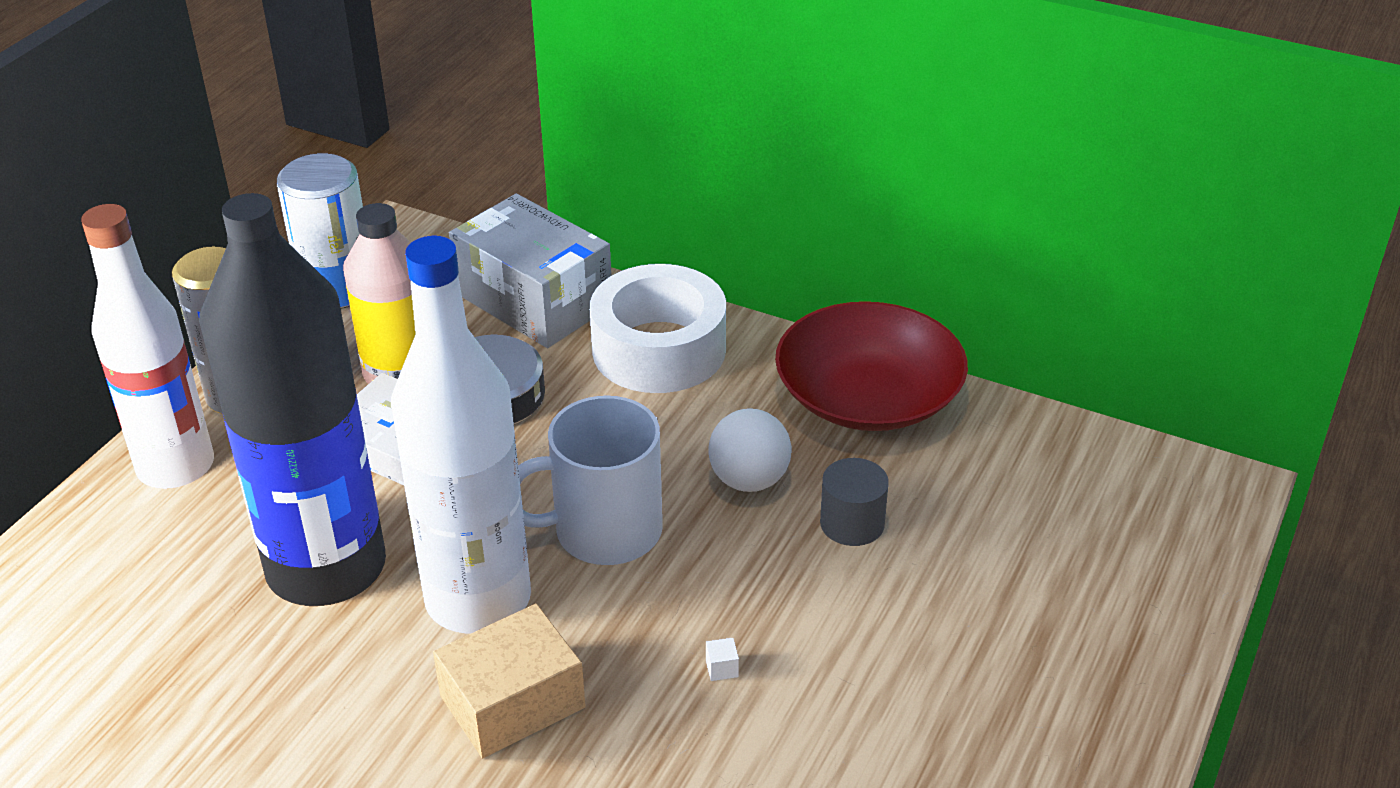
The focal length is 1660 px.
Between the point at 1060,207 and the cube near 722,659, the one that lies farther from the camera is the point at 1060,207.
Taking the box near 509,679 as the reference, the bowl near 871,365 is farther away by 0.31 m.
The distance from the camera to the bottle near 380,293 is 1.29 m.
